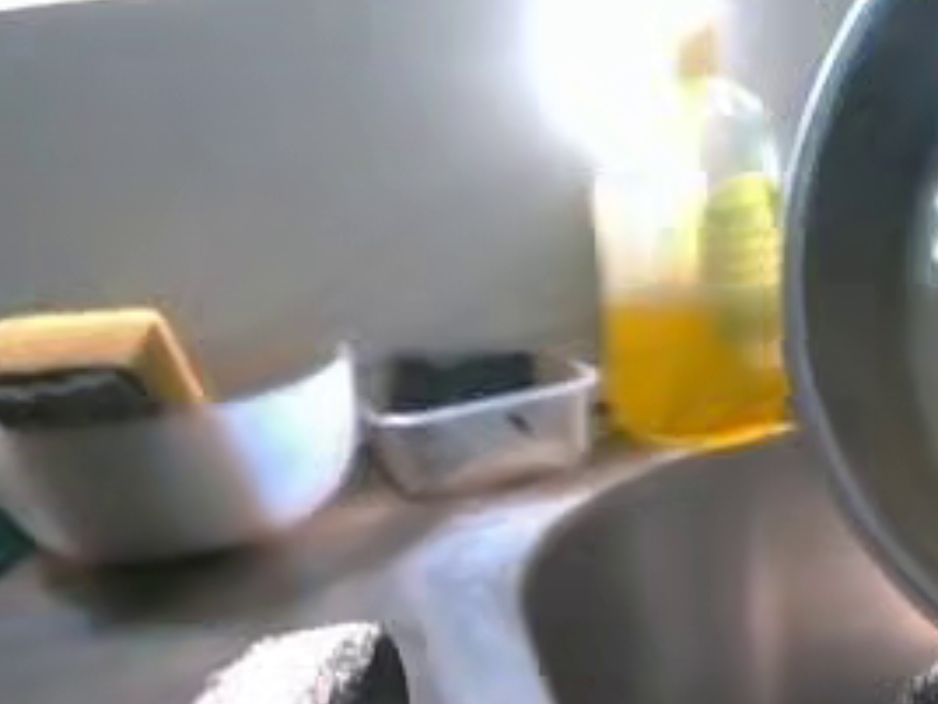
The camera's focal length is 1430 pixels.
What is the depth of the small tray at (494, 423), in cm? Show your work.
True span ≈ 8.8 cm
Edges: (365, 423), (593, 423)
Apparent span = 593 − 365 = 228 px
Distance = focal length × true span / apparent span = 1430 × 8.8 / 228 = 55.2 cm
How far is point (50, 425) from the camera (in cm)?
47.6
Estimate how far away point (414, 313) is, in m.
0.606
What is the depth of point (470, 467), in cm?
54.1
